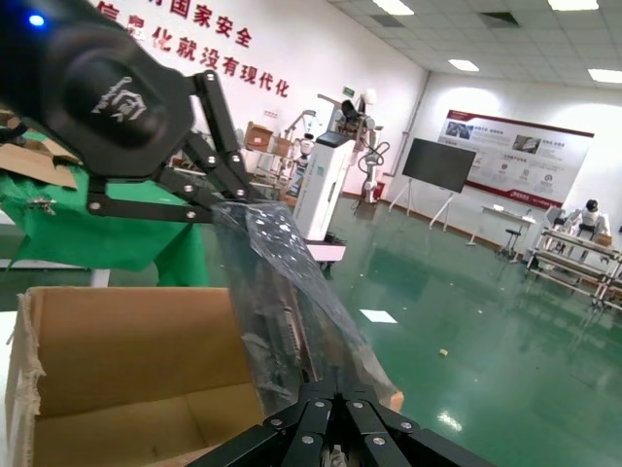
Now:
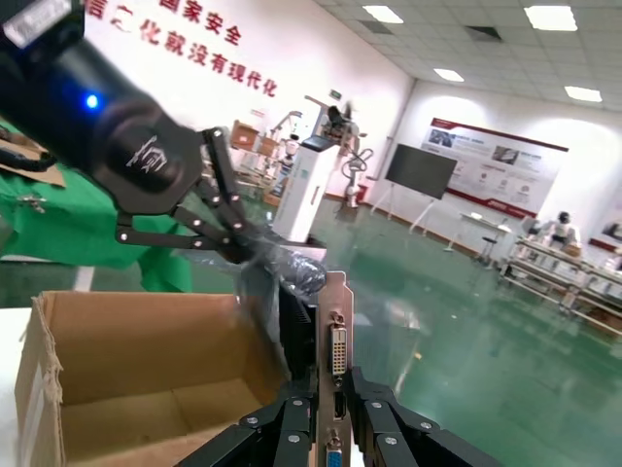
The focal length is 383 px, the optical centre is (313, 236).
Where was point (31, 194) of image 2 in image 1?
[41, 196]
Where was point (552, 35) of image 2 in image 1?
[572, 16]
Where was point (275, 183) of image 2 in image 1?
[291, 183]
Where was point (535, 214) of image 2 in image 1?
[560, 203]
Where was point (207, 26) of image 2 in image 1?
[217, 30]
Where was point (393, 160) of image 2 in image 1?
[409, 155]
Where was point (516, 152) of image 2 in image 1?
[538, 140]
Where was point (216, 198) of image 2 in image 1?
[212, 159]
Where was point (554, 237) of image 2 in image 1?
[582, 227]
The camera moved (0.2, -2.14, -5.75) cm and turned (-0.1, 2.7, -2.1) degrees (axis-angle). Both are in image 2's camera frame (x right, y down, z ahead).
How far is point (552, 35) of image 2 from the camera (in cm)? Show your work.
In image 1: (572, 16)
Lens distortion: small
With the camera's turn undone = (572, 16) rotated by (0.1, -2.7, 2.1) degrees = (554, 31)
Parallax in y = 31 - 35 = -4 px, too small to triangulate
Estimated depth ≈ 461.9 cm
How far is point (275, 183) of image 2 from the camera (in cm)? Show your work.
In image 1: (291, 183)
Lens distortion: small
With the camera's turn undone = (291, 183) rotated by (0.1, -2.7, 2.1) degrees = (275, 181)
Parallax in y = 181 - 183 = -2 px, too small to triangulate
Estimated depth ≈ 594.8 cm
